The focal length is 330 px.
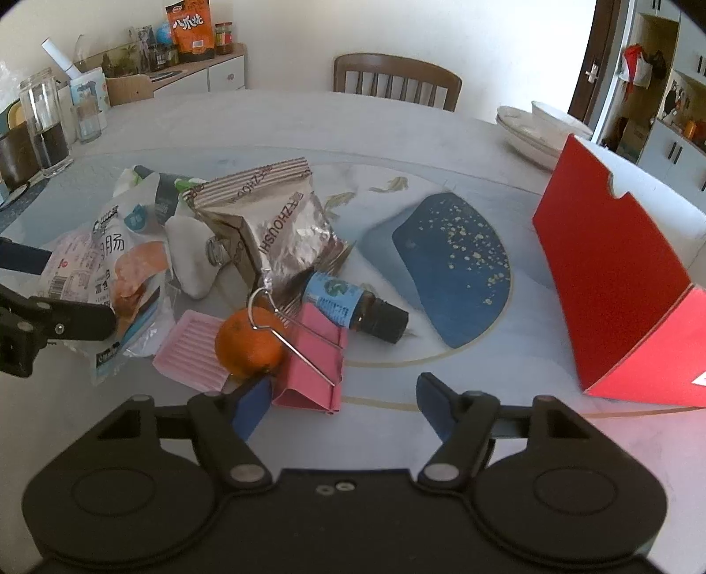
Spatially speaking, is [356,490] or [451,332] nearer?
[356,490]

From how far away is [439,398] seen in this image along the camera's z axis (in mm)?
106

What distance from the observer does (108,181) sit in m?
0.310

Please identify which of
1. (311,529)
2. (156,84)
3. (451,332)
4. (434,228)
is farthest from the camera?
(156,84)

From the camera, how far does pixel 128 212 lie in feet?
0.511

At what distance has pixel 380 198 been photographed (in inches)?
11.78

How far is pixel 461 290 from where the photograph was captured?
22.8 cm

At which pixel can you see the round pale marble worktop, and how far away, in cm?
(308, 119), 43.7 cm

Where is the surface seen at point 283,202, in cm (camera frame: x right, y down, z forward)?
(-3.8, -6.0, 19.1)

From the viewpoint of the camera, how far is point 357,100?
20.63 inches

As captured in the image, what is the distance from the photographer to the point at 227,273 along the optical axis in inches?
8.65

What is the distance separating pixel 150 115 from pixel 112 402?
0.597m

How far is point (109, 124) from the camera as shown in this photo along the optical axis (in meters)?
0.473

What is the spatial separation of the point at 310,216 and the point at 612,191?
0.716 feet

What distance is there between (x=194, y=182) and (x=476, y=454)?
9.43 inches

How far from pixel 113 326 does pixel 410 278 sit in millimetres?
193

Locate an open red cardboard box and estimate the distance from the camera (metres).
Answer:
[609, 283], 0.167 metres

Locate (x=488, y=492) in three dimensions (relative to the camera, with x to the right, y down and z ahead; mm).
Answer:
(25, 34, 48)

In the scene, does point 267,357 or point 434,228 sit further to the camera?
point 434,228
